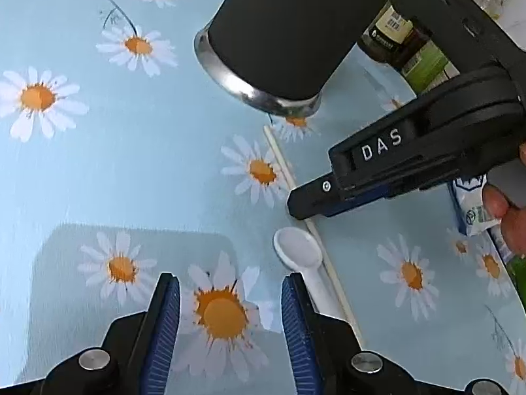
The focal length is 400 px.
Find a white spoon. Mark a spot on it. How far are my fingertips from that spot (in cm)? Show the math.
Where the fingertips would meet: at (233, 291), depth ≈ 13.1 cm
White spoon: at (298, 248), depth ≈ 23.0 cm
Ahead = object depth − fingertip depth = 23.0 − 13.1 = 9.9 cm
Right of the fingertips ≈ 3.7 cm
Down from the fingertips ≈ 0.2 cm
Straight-line distance = √(ahead² + right² + down²) = √(9.9² + 3.7² + 0.2²) = 10.6 cm
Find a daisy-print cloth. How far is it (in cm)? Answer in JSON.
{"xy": [87, 159], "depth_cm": 20.7}
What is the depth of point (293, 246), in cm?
23.0
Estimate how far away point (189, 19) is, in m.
0.34
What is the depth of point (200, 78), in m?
0.29
